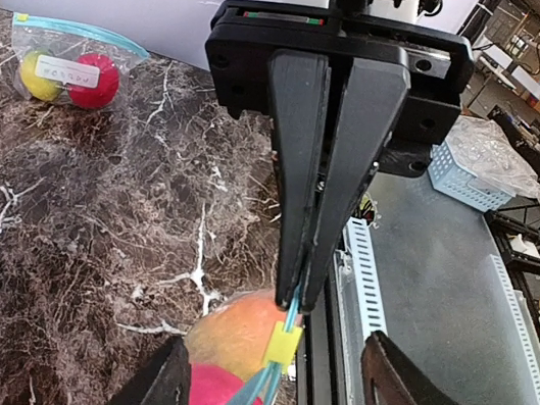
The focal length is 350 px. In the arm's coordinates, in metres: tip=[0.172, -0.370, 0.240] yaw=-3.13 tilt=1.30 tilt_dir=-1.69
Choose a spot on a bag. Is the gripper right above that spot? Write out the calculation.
Bag: pixel (77, 64)
Where the gripper would land: (277, 351)
Error right in the image ≈ -0.202 m
Error up in the image ≈ 0.338 m
Image right, in the arm's axes = (cos(yaw), sin(yaw)) = (cos(-3.13), sin(-3.13)) = (-1.000, -0.012)
Image up, in the arm's axes = (-sin(yaw), cos(yaw)) = (0.012, -1.000)
Move = error right * image right + error up * image up = -0.202 * (-1.000, -0.012) + 0.338 * (0.012, -1.000) = (0.206, -0.336) m
Target = tip + move = (0.172, -0.370) + (0.206, -0.336) = (0.378, -0.706) m
Distance to move = sqrt(0.206^2 + (-0.336)^2) = 0.394 m
Lined up (within 0.02 m)? 0.394 >= 0.02, so no
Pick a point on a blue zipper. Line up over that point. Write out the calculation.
Blue zipper: pixel (104, 36)
Where the gripper would land: (277, 351)
Error right in the image ≈ -0.180 m
Error up in the image ≈ 0.364 m
Image right, in the arm's axes = (cos(yaw), sin(yaw)) = (cos(-3.13), sin(-3.13)) = (-1.000, -0.012)
Image up, in the arm's axes = (-sin(yaw), cos(yaw)) = (0.012, -1.000)
Move = error right * image right + error up * image up = -0.180 * (-1.000, -0.012) + 0.364 * (0.012, -1.000) = (0.184, -0.362) m
Target = tip + move = (0.172, -0.370) + (0.184, -0.362) = (0.356, -0.732) m
Distance to move = sqrt(0.184^2 + (-0.362)^2) = 0.406 m
Lined up already (within 0.02 m)? 0.406 >= 0.02, so no
